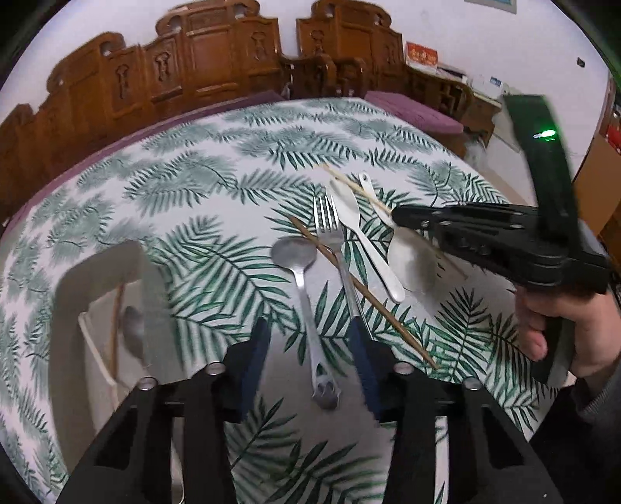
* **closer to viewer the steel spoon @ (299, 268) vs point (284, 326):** point (284, 326)
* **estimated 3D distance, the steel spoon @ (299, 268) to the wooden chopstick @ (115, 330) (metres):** 0.19
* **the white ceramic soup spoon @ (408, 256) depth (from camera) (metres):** 0.22
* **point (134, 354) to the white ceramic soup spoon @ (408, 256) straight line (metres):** 0.27
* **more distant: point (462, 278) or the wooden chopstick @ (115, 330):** point (462, 278)
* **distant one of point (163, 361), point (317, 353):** point (317, 353)
